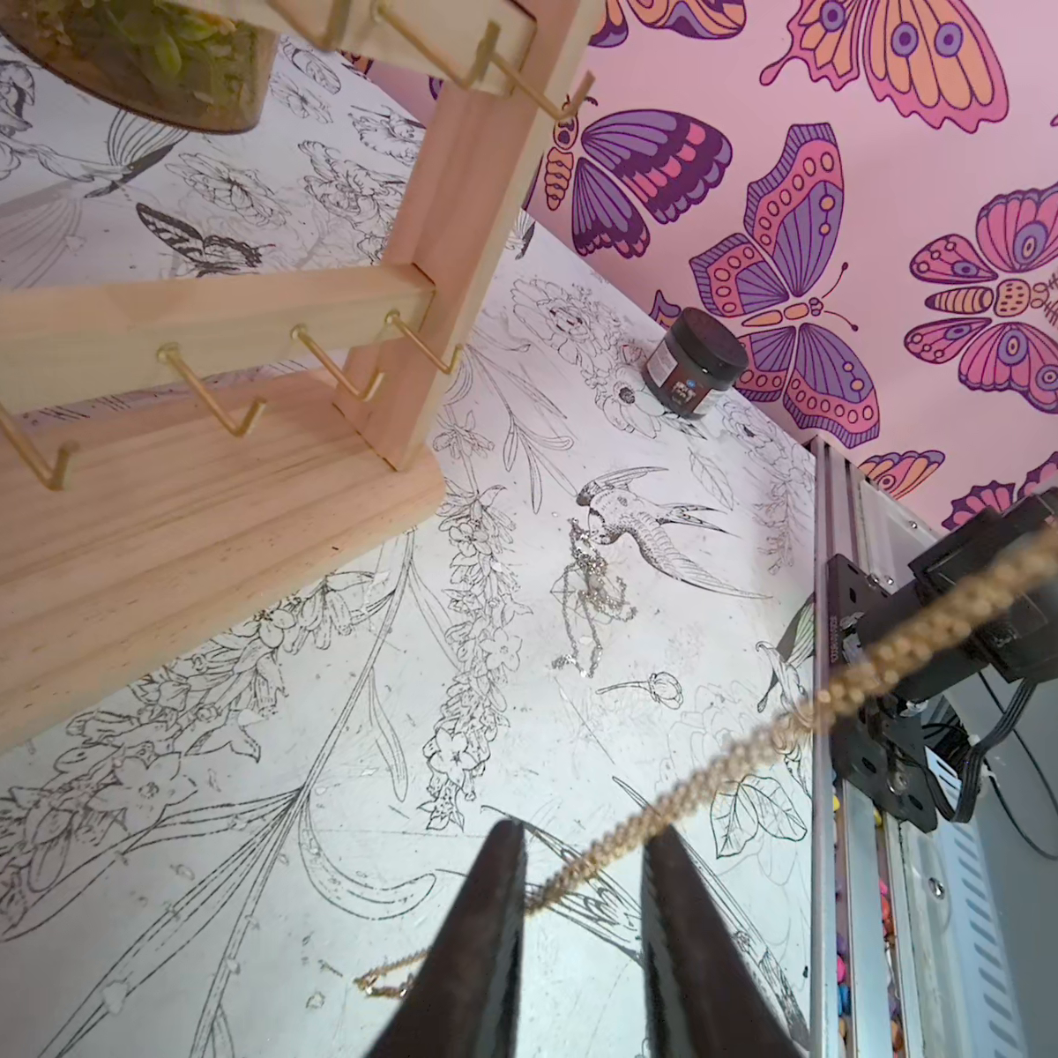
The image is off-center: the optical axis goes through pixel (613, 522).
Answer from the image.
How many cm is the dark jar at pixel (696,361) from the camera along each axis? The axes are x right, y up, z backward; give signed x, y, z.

(8.6, 11.9, -47.8)

